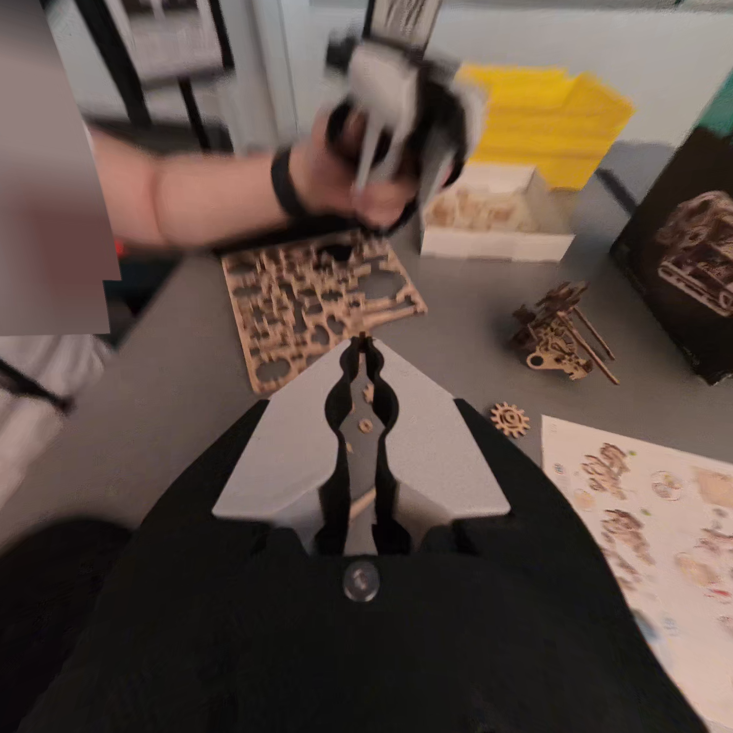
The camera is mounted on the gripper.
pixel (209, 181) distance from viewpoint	0.308 meters
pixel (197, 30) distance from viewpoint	0.640 meters
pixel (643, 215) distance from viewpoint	0.331 meters
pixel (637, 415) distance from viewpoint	0.251 meters
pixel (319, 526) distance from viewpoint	0.075 meters
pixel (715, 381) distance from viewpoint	0.259 meters
